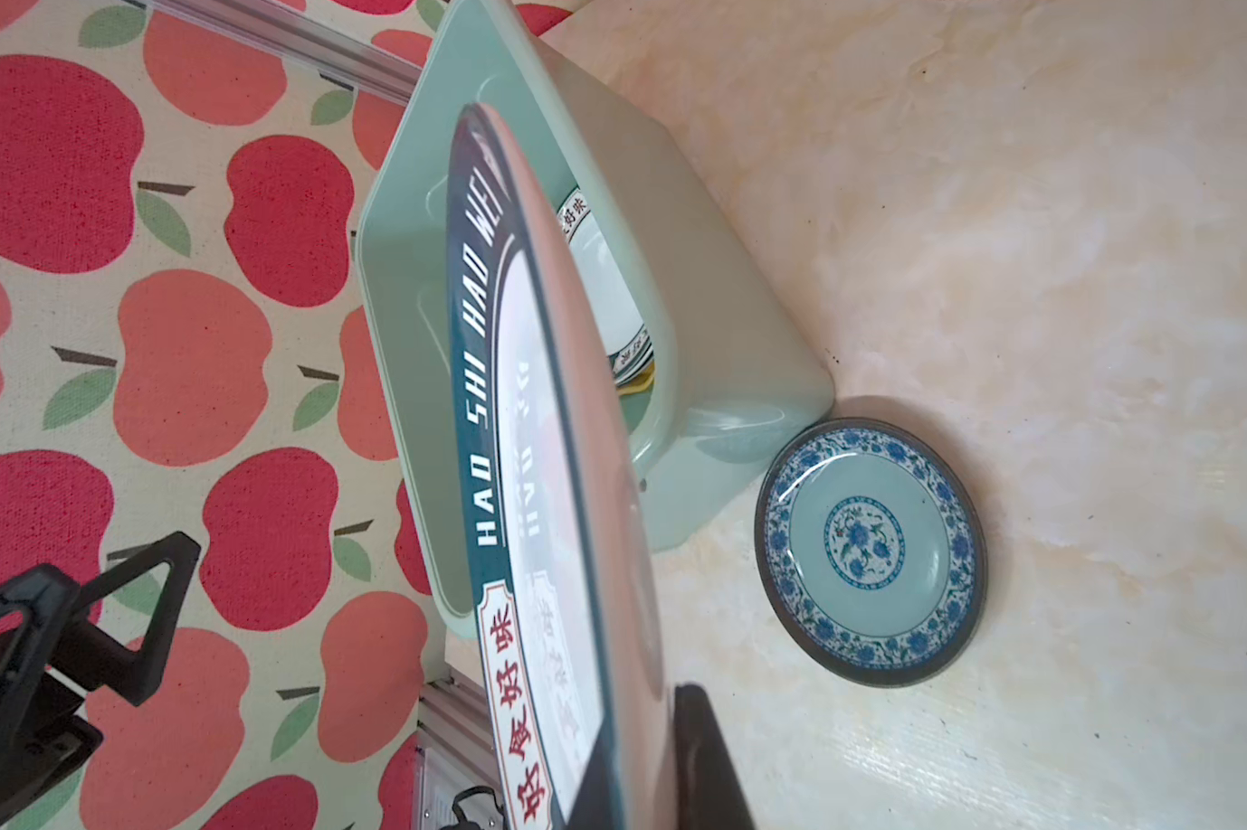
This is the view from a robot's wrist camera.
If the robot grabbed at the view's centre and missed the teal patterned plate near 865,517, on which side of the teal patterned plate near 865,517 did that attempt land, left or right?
Left.

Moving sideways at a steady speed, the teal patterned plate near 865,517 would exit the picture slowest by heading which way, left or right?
Left.

